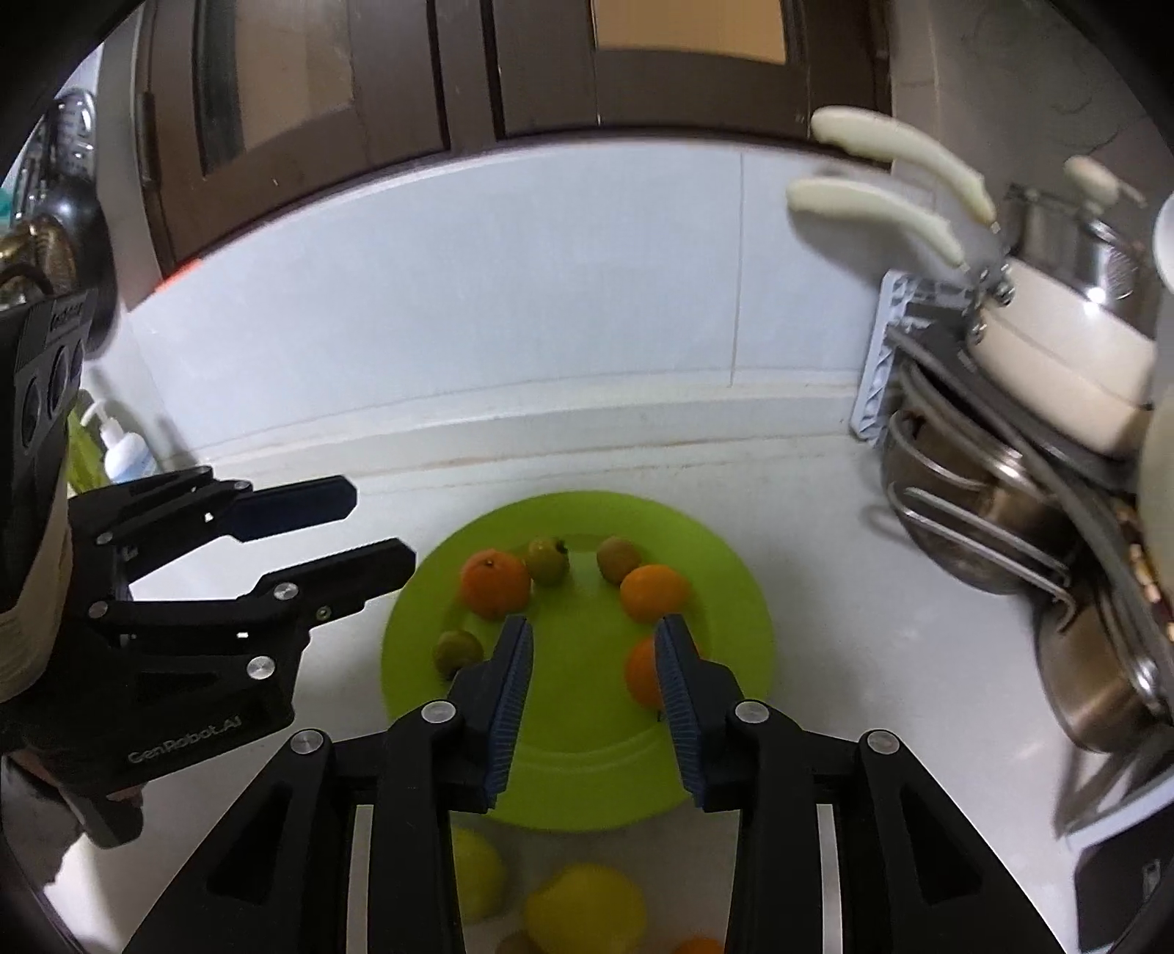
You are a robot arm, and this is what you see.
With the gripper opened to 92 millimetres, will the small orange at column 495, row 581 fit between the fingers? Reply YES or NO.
YES
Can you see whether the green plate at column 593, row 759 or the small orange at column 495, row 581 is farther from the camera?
the small orange
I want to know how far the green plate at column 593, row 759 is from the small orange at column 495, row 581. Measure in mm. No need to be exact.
111 millimetres
